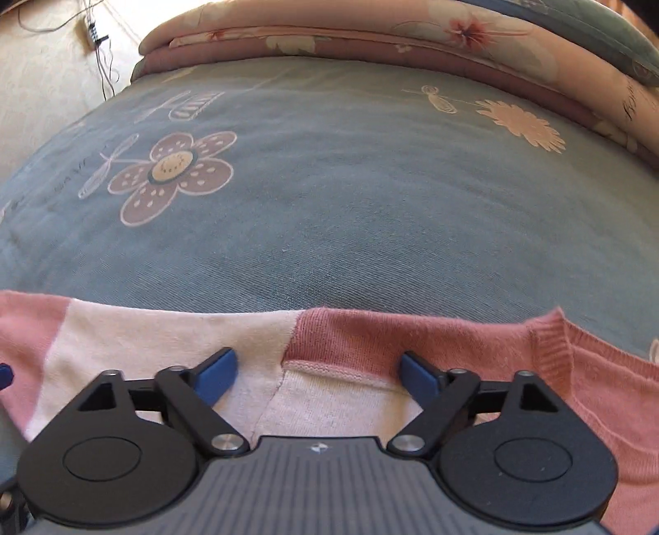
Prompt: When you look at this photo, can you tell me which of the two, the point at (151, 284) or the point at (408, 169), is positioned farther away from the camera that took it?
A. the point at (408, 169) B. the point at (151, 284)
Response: A

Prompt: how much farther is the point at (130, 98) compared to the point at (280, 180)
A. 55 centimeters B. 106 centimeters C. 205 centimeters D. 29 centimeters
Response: D

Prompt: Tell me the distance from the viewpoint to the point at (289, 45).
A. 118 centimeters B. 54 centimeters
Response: B

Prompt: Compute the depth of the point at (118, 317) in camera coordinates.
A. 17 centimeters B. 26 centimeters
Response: A

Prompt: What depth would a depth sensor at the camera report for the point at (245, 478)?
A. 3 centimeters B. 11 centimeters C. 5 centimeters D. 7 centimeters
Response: C

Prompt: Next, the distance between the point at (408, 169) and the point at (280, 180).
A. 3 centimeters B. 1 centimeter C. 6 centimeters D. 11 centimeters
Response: D

